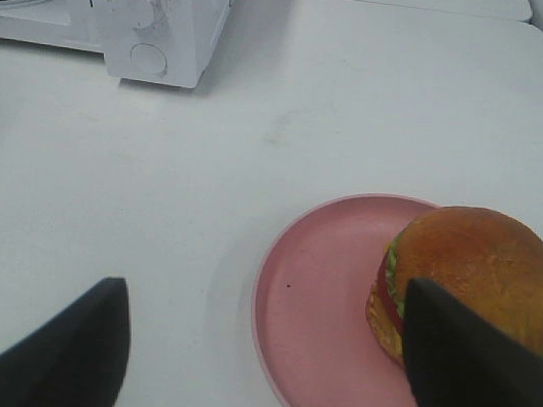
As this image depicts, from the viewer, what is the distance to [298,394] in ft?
1.132

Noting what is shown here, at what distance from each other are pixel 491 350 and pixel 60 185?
42.8cm

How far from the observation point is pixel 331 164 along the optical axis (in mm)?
487

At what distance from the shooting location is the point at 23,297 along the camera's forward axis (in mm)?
383

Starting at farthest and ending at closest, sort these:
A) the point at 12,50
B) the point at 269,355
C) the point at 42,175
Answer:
the point at 12,50
the point at 42,175
the point at 269,355

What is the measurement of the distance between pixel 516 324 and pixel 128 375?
0.246m

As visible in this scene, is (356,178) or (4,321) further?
(356,178)

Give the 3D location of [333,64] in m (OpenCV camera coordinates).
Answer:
(0.072, -0.161, 0.586)

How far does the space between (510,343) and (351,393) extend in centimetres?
27.6

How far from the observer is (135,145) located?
1.597 ft

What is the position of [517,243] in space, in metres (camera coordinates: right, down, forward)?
(0.146, 0.023, 0.309)

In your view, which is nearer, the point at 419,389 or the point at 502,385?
the point at 502,385

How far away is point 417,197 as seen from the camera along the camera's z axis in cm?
46.6

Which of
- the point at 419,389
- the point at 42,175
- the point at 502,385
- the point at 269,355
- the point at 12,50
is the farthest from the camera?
the point at 12,50

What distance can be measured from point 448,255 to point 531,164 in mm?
245

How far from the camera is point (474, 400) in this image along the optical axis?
90 millimetres

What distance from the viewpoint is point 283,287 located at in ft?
1.278

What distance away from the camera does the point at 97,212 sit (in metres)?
0.436

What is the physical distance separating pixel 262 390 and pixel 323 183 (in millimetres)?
194

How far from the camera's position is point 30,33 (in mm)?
517

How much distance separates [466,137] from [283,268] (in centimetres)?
25.5

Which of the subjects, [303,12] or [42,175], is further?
[303,12]

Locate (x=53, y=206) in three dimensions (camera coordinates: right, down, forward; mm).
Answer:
(-184, 2, 437)
